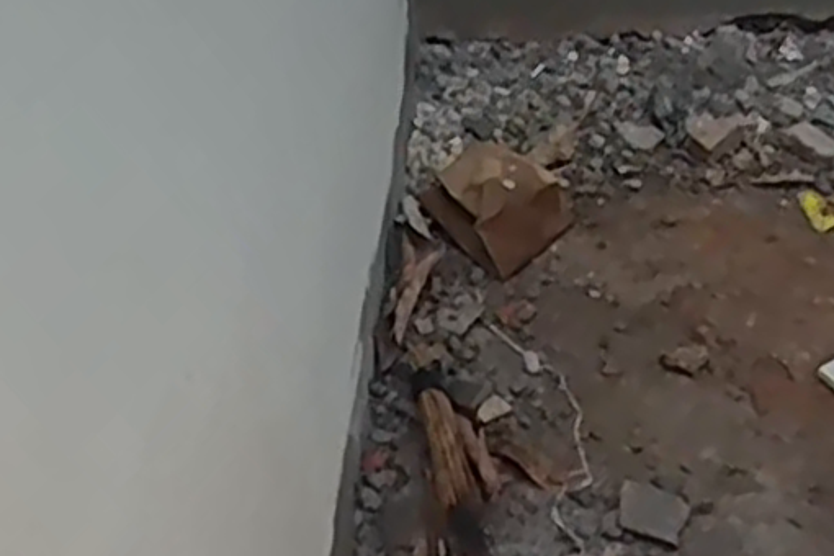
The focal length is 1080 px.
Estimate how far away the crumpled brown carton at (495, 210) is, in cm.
127.3
